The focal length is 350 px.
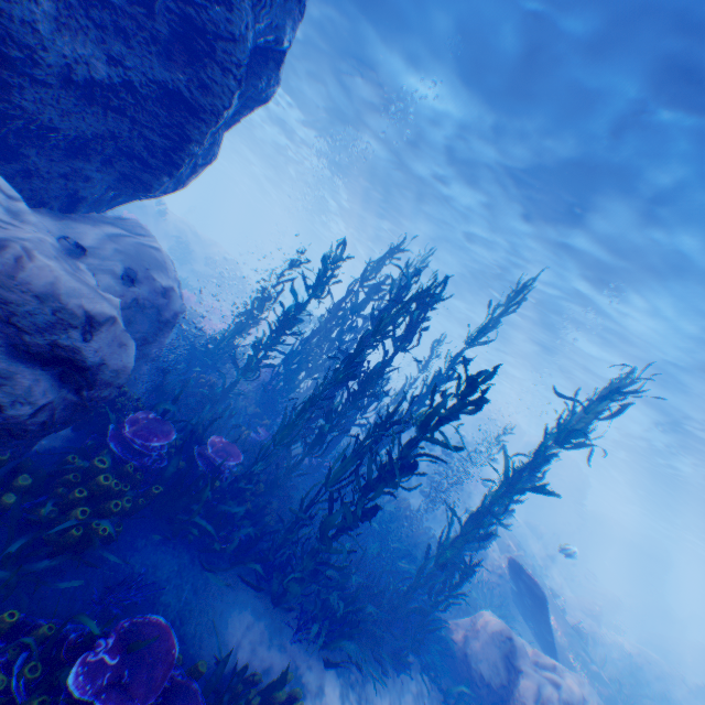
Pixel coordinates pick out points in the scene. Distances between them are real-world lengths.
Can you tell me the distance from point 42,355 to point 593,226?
1477 cm

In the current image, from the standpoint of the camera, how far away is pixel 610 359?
18969 mm

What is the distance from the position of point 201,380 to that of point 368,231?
26.0m

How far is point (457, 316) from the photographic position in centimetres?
3409

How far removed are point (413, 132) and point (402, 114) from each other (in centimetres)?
86

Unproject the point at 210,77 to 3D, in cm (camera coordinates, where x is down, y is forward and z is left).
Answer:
(-435, 557, 224)

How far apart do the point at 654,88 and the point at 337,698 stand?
13.3 m

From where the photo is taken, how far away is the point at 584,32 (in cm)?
755

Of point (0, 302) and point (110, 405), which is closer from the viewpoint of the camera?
point (0, 302)

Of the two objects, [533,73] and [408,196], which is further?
[408,196]

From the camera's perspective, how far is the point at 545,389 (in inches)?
1303

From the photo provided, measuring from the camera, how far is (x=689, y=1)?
20.0ft

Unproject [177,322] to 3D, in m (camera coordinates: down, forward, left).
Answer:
(-0.63, 7.37, 3.65)

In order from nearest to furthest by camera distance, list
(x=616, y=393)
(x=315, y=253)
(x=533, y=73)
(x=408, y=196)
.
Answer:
1. (x=616, y=393)
2. (x=533, y=73)
3. (x=408, y=196)
4. (x=315, y=253)

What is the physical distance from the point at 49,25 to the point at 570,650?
21.0m

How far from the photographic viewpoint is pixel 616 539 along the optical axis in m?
41.8

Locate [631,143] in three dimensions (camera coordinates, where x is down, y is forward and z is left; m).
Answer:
(-5.19, 8.77, -6.94)

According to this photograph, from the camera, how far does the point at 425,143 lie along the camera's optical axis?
14828 millimetres

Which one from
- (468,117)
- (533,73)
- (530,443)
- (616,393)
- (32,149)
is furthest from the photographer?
(530,443)

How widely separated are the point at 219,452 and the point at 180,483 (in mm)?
1241

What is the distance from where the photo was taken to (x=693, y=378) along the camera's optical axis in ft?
49.3

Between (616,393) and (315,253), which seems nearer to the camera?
(616,393)

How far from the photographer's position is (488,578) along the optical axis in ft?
47.7
